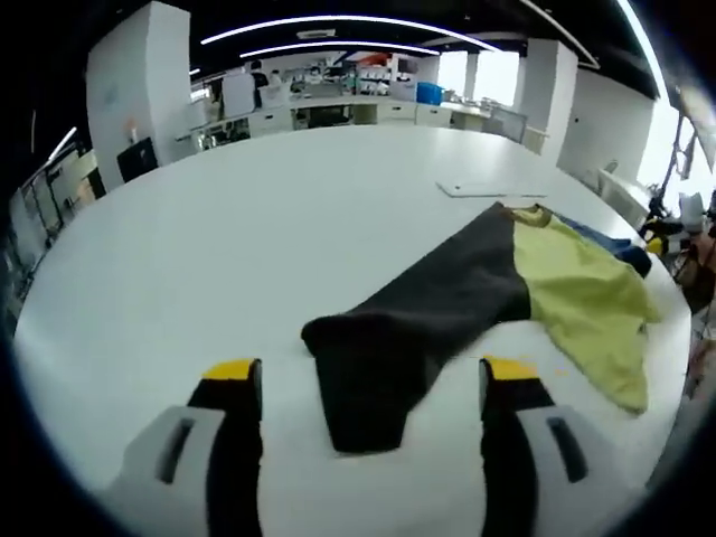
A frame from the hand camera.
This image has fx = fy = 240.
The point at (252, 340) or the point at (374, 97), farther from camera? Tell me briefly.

Looks like the point at (374, 97).

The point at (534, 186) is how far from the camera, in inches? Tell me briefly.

18 in, roughly.

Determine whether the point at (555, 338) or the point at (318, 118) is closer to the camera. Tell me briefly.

The point at (555, 338) is closer to the camera.

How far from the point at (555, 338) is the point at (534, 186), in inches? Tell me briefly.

Best guess: 18 in.

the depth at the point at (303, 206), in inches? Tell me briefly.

The point at (303, 206) sits about 13 in away.

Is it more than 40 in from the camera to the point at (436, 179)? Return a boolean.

false

